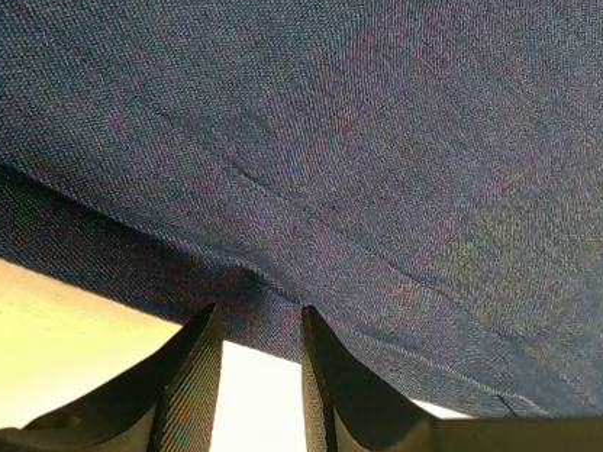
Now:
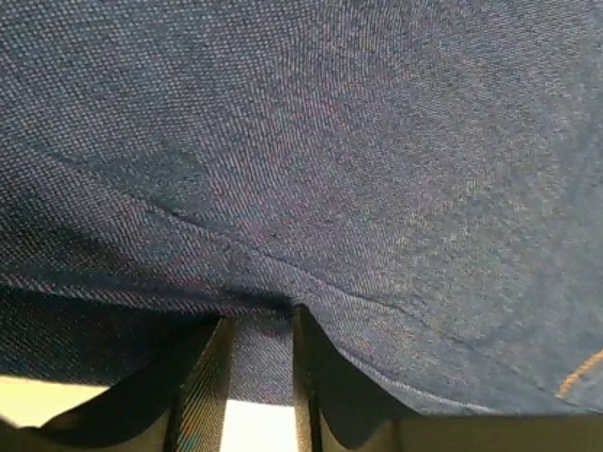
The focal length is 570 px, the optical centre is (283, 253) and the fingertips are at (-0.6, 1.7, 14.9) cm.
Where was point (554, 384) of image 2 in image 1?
out of view
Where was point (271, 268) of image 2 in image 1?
[330, 237]
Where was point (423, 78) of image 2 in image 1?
[474, 72]
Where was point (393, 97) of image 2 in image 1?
[445, 87]
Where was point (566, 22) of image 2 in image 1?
out of view
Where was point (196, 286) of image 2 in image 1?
[262, 245]
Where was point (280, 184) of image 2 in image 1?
[339, 159]
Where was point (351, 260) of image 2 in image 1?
[404, 238]
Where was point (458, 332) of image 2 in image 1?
[503, 327]
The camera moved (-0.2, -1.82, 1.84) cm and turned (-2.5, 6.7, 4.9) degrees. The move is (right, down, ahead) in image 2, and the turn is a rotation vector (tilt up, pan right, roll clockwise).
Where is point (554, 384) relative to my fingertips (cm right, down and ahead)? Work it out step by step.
In image 1: out of view, so can't triangulate
Depth ≈ 33.7 cm
Right of the camera ≈ 16.2 cm
Down from the camera ≈ 7.8 cm
Offset = (right, down, depth) − fingertips = (16.2, 7.8, 33.7) − (-0.6, 1.7, 14.9) = (16.8, 6.1, 18.8) cm
Is that point where the fingertips would close? no
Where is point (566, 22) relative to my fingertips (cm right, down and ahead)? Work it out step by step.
In image 1: out of view, so can't triangulate
Depth ≈ 14.6 cm
Right of the camera = (x − centre x) × depth / focal length = (566 − 283) × 14.6 / 570 = 7.2 cm
Down from the camera = (y − centre y) × depth / focal length = (22 − 253) × 14.6 / 570 = -5.9 cm
Offset = (right, down, depth) − fingertips = (7.2, -5.9, 14.6) − (-0.6, 1.7, 14.9) = (7.8, -7.6, -0.3) cm
Is that point where the fingertips would close? no
